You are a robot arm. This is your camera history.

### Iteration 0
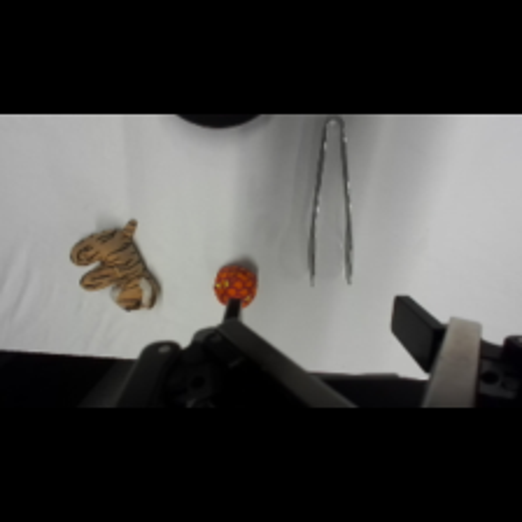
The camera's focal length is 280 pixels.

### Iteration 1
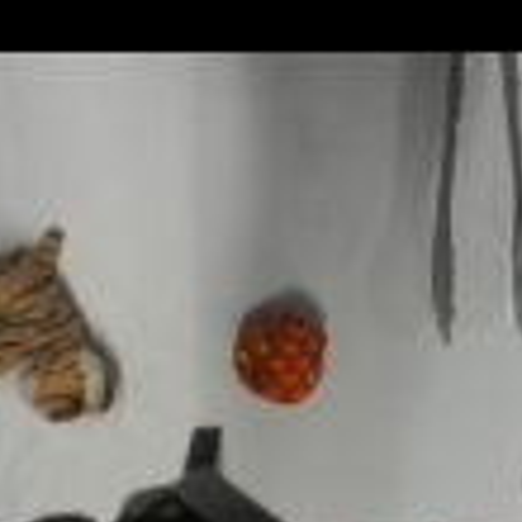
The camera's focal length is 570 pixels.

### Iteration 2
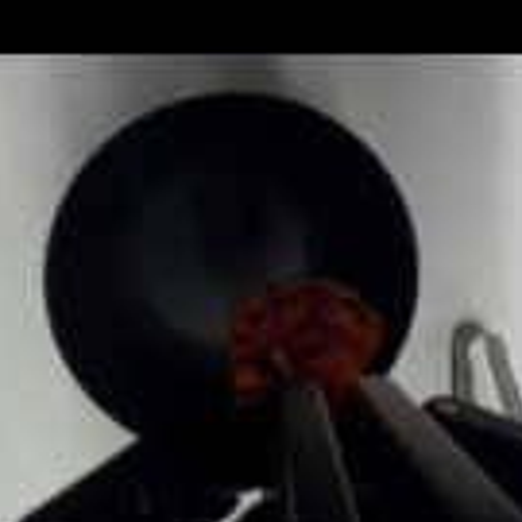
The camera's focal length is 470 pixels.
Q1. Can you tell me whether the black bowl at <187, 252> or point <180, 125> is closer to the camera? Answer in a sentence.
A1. Of point <180, 125> and the black bowl at <187, 252>, the one nearer the lens is point <180, 125>.

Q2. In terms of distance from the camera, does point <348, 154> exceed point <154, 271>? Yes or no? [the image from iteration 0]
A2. No

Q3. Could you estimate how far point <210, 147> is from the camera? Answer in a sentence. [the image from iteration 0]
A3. The camera sees point <210, 147> at a depth of 15.2in.

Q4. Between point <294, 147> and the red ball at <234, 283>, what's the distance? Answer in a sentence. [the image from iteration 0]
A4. distance from point <294, 147> to the red ball at <234, 283> is roughly 8.1in

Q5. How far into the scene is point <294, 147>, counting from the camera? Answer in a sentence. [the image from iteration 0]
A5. The z-distance from the camera to point <294, 147> is 15.1in.

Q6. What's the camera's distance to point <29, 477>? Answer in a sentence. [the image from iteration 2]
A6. From the lens, point <29, 477> is about 10.8in away.

